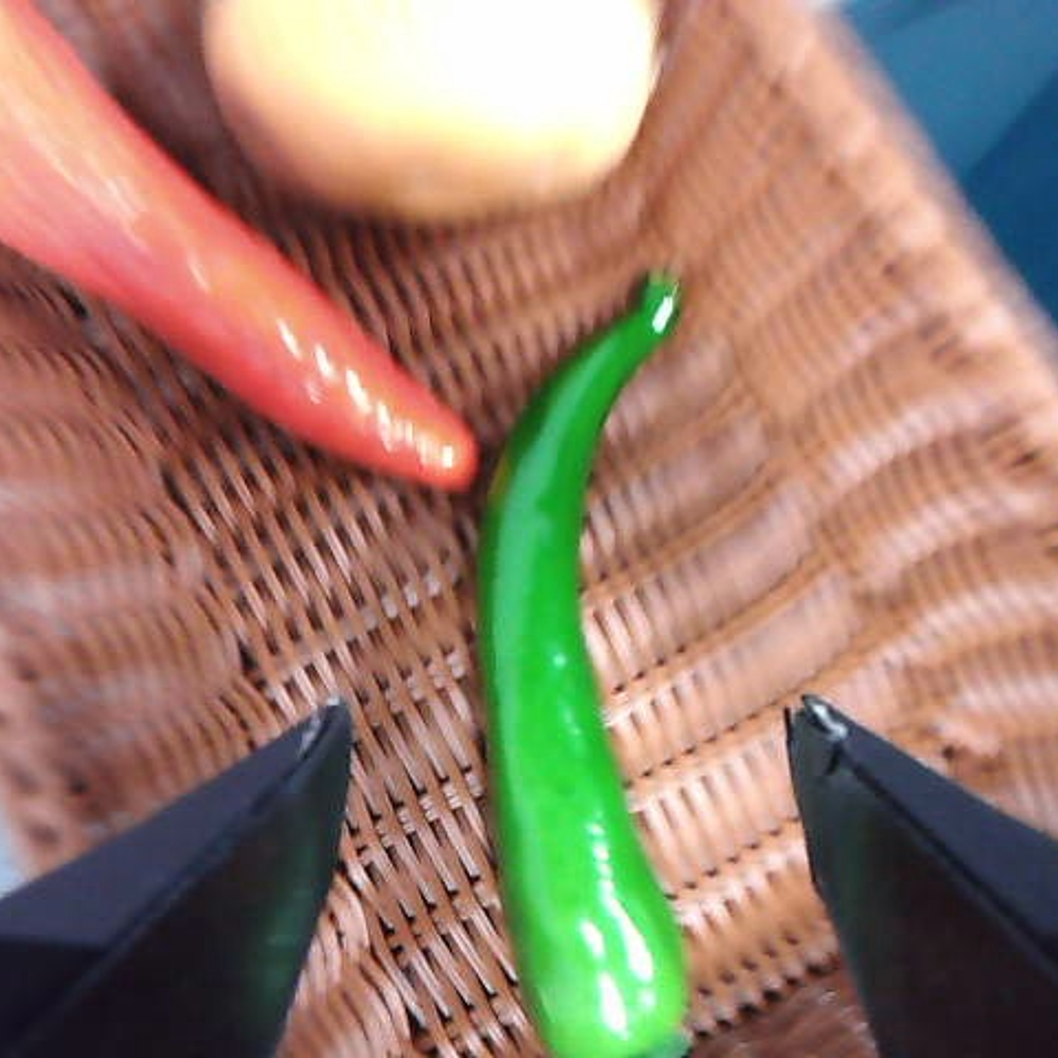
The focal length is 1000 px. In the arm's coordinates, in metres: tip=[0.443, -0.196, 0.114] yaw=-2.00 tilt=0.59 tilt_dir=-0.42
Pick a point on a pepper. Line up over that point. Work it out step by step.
Pepper: at (563, 761)
Where the gripper would land: (576, 745)
Offset right in the image ~ -0.003 m
Offset up in the image ~ -0.003 m
Image right, in the arm's axes = (cos(yaw), sin(yaw)) = (cos(-2.00), sin(-2.00)) = (-0.416, -0.909)
Image up, in the arm's axes = (-sin(yaw), cos(yaw)) = (0.909, -0.416)
Move = offset right * image right + offset up * image up = -0.003 * (-0.416, -0.909) + (-0.003) * (0.909, -0.416) = (-0.001, 0.004) m
Goal = tip + move = (0.443, -0.196) + (-0.001, 0.004) = (0.442, -0.192) m
Distance to move = sqrt((-0.001)**2 + 0.004**2) = 0.004 m
Lined up before moving (within 0.02 m)? 0.004 < 0.02, so yes
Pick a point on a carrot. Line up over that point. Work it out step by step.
Carrot: at (186, 245)
Where the gripper would land: (576, 745)
Offset right in the image ~ -0.078 m
Offset up in the image ~ 0.098 m
Image right, in the arm's axes = (cos(yaw), sin(yaw)) = (cos(-2.00), sin(-2.00)) = (-0.416, -0.909)
Image up, in the arm's axes = (-sin(yaw), cos(yaw)) = (0.909, -0.416)
Move = offset right * image right + offset up * image up = -0.078 * (-0.416, -0.909) + 0.098 * (0.909, -0.416) = (0.122, 0.030) m
Goal = tip + move = (0.443, -0.196) + (0.122, 0.030) = (0.565, -0.166) m
Distance to move = sqrt(0.122**2 + 0.030**2) = 0.126 m
Lined up before moving (within 0.02 m)? 0.126 >= 0.02, so no
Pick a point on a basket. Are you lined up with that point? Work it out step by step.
Basket: at (889, 664)
Where the gripper would land: (576, 745)
Offset right in the image ~ 0.072 m
Offset up in the image ~ 0.019 m
Image right, in the arm's axes = (cos(yaw), sin(yaw)) = (cos(-2.00), sin(-2.00)) = (-0.416, -0.909)
Image up, in the arm's axes = (-sin(yaw), cos(yaw)) = (0.909, -0.416)
Move = offset right * image right + offset up * image up = 0.072 * (-0.416, -0.909) + 0.019 * (0.909, -0.416) = (-0.013, -0.073) m
Goal = tip + move = (0.443, -0.196) + (-0.013, -0.073) = (0.430, -0.269) m
Distance to move = sqrt((-0.013)**2 + (-0.073)**2) = 0.074 m
Lined up (within 0.02 m)? 0.074 >= 0.02, so no
